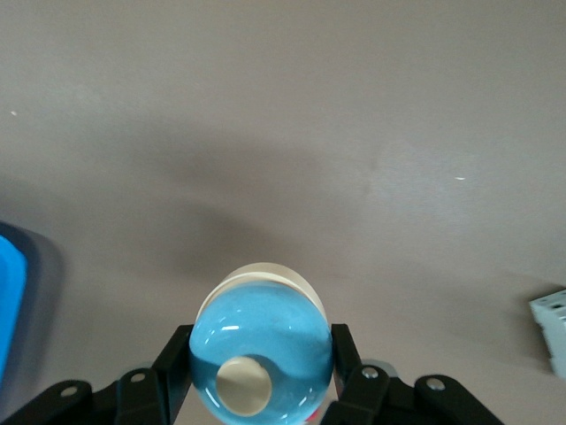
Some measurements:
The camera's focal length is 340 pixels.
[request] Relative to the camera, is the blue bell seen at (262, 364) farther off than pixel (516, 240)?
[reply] No.
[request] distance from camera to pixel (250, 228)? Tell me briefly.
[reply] Roughly 30.9 centimetres from the viewpoint.
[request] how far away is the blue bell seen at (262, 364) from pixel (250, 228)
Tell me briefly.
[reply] Looks like 19.5 centimetres.
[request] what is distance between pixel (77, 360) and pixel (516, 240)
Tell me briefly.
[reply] My estimate is 42.8 centimetres.
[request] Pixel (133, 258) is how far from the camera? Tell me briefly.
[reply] Looks like 32.0 centimetres.
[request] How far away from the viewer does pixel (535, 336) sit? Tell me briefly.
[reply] I'd estimate 30.1 centimetres.
